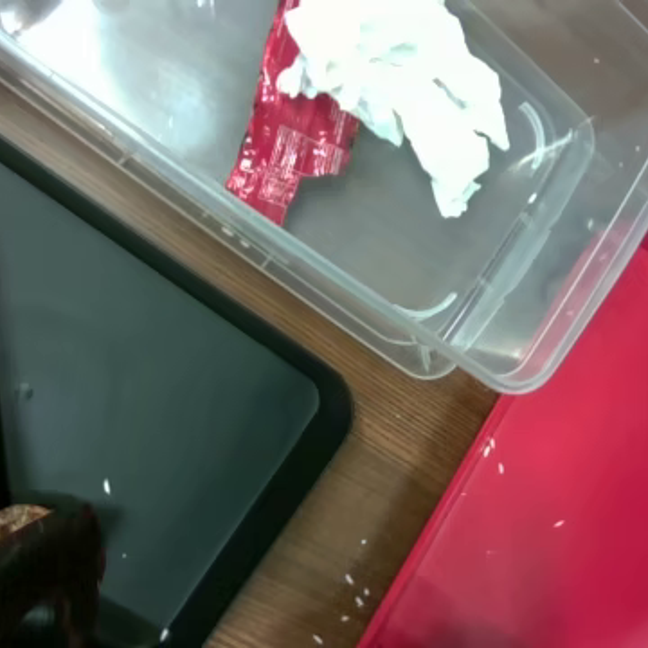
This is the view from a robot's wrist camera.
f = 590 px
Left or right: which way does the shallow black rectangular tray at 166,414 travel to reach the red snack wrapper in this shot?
Right.

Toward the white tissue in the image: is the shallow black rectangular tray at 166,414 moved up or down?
Up.

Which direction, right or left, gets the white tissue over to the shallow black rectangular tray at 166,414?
Left.

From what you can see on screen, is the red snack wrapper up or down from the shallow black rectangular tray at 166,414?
Up.

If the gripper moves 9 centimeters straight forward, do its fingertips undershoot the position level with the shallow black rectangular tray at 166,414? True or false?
True.

